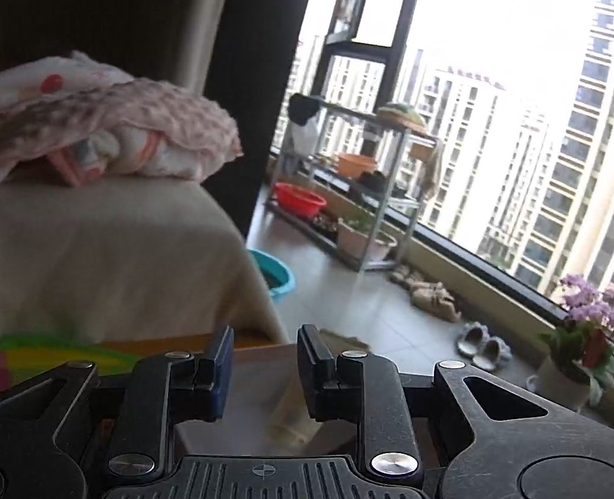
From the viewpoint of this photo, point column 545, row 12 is 1.79 meters away.
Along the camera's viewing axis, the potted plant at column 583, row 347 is 1.38 meters out.
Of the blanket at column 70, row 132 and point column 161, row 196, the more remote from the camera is point column 161, row 196.
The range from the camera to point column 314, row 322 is 1.67 meters.
